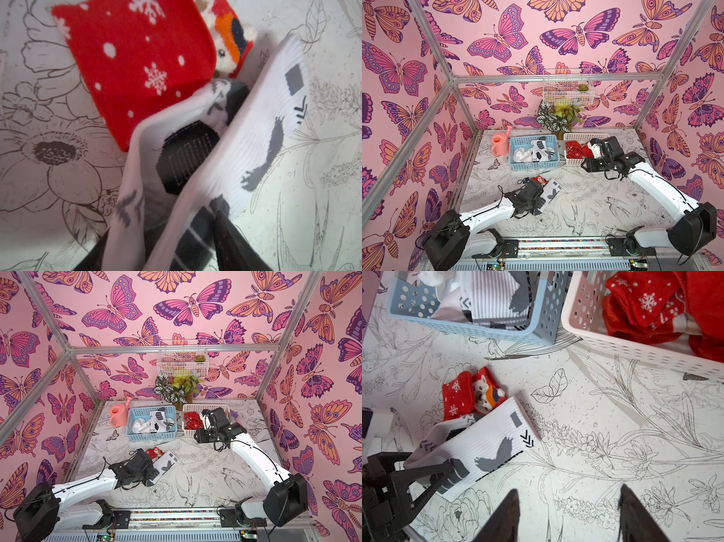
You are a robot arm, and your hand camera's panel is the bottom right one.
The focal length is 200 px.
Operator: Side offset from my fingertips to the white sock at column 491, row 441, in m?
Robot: 0.123 metres left
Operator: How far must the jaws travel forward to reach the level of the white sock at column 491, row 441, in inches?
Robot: 7.0 inches
